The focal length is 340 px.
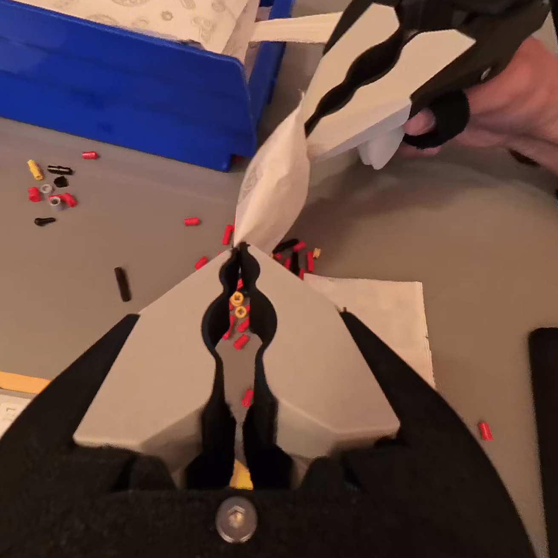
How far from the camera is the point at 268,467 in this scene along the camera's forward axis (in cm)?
19.2

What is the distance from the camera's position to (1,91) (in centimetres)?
22.3

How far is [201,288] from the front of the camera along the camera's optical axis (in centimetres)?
10.3

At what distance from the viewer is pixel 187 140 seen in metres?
0.240

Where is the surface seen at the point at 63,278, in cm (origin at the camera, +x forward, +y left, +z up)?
(21.4, 14.4, 0.0)

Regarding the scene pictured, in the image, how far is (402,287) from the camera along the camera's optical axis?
0.254 metres

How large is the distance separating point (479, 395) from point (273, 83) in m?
0.260

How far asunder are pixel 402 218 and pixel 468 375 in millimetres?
124

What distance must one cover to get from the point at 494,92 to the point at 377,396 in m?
0.222

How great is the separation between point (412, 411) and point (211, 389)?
0.041 metres

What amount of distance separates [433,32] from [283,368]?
0.626 feet

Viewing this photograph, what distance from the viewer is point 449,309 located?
26.2 cm

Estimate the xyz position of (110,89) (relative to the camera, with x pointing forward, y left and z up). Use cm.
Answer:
(20.7, 10.7, 11.9)

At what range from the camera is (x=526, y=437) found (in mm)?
236

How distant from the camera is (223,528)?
0.159 ft

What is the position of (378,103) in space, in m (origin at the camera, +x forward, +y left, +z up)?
(0.174, -0.047, 0.086)

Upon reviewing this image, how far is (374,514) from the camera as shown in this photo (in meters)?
0.052
